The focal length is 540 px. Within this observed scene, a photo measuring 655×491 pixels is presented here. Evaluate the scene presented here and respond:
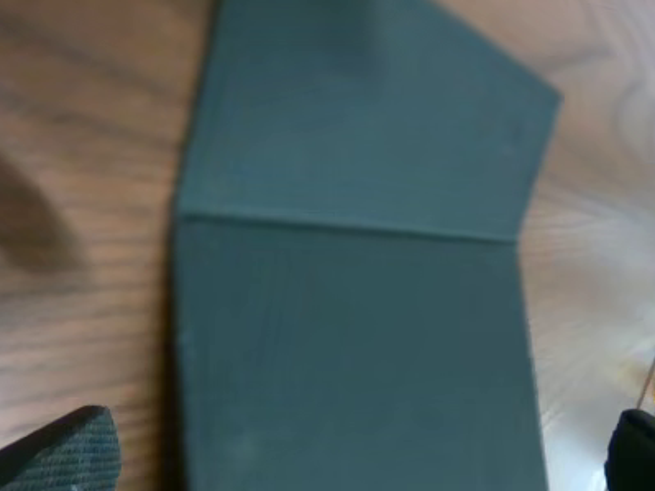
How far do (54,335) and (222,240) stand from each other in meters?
0.044

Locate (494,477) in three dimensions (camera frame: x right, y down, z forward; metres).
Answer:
(0.072, 0.099, 0.224)

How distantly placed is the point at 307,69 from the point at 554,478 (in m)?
0.538

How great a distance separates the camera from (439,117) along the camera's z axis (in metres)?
0.197

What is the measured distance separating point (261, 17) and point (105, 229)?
0.207 feet

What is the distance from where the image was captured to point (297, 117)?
15.0 centimetres

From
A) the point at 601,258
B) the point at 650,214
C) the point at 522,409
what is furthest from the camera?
the point at 650,214

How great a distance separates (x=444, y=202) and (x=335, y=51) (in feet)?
0.286

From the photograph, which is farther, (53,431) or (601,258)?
(601,258)

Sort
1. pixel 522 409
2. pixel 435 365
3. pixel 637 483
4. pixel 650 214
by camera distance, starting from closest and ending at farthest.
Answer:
pixel 637 483 → pixel 435 365 → pixel 522 409 → pixel 650 214

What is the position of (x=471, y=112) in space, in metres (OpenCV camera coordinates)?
(0.059, -0.054, 0.212)

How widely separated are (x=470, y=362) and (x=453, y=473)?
0.046 m

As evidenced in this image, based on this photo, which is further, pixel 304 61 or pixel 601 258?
pixel 601 258

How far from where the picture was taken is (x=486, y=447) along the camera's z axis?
0.733ft

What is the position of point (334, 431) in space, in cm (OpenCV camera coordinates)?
(0.2, 5.6, 16.2)

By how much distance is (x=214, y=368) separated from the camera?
13.7 centimetres

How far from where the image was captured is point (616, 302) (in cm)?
48.8

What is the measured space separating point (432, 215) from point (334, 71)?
8.1 centimetres

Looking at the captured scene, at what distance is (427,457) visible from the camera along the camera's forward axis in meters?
0.193

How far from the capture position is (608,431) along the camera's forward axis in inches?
26.70

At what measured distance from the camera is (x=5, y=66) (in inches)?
3.90

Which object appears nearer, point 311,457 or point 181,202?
point 181,202

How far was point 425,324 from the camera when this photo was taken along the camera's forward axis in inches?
8.06
